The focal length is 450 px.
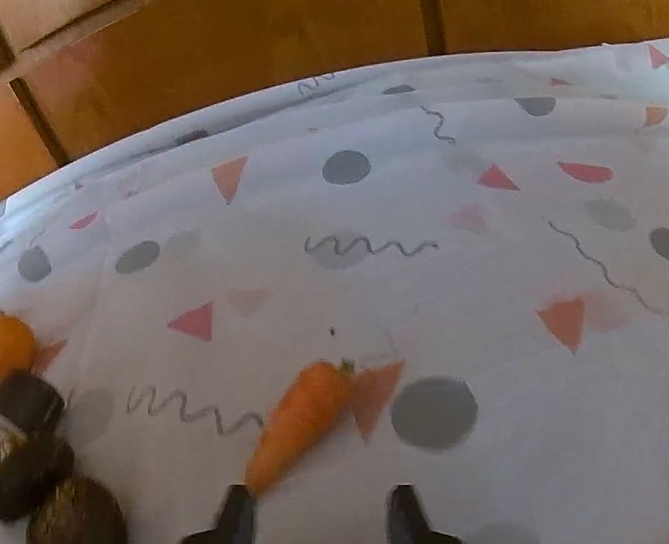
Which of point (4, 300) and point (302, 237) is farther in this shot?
point (4, 300)

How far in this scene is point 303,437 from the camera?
139mm

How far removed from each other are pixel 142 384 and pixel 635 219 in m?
0.265

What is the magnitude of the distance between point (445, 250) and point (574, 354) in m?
0.080

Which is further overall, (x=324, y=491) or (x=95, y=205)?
(x=95, y=205)

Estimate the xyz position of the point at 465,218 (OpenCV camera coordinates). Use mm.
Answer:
(67, -30, 226)

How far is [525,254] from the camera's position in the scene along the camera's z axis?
0.198 metres

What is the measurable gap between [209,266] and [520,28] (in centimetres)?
37.7

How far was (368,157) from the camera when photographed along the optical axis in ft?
0.896

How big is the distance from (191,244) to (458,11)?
0.327 meters

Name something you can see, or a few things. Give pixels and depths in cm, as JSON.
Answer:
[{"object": "carrot", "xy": [301, 423], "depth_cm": 14.0}]

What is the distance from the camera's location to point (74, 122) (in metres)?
0.380

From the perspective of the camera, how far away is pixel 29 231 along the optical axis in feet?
1.173

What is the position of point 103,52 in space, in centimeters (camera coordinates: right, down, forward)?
(-20.7, -21.9, 34.5)

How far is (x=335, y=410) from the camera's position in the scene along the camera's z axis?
14.3 centimetres

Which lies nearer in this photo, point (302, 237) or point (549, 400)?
point (549, 400)

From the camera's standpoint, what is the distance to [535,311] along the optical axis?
171mm

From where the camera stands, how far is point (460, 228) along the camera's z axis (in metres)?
0.221
